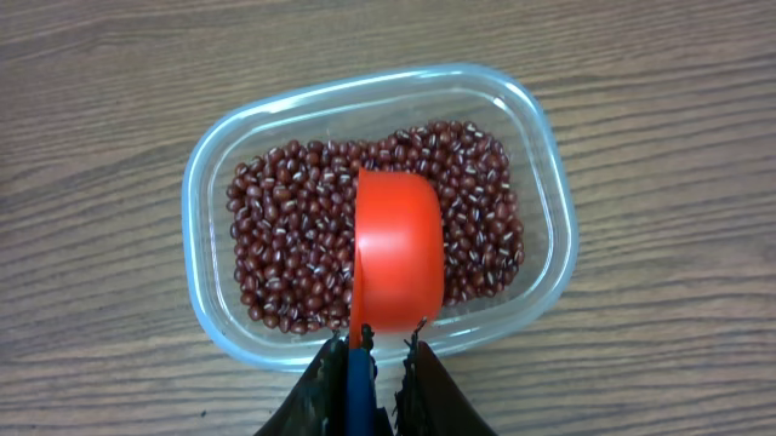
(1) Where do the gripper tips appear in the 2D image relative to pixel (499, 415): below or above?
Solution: above
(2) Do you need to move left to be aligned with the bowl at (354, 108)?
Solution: yes
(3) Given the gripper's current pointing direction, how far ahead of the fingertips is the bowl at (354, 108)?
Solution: 110 millimetres
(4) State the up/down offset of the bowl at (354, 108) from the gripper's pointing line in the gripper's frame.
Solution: up 42 millimetres
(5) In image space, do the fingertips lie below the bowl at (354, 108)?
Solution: yes
